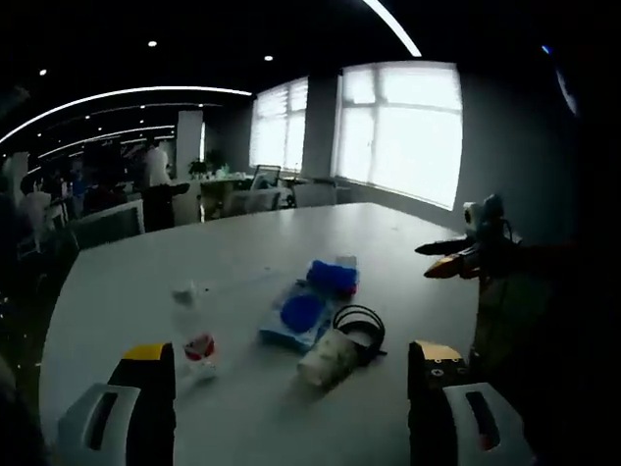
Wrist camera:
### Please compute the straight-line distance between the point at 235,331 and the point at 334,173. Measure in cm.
around 298.9 cm

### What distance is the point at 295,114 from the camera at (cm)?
around 340.7 cm

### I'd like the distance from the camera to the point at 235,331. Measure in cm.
around 36.6 cm

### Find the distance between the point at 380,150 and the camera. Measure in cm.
around 246.4 cm

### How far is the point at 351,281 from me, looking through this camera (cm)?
around 51.9 cm

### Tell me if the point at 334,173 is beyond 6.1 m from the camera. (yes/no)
no

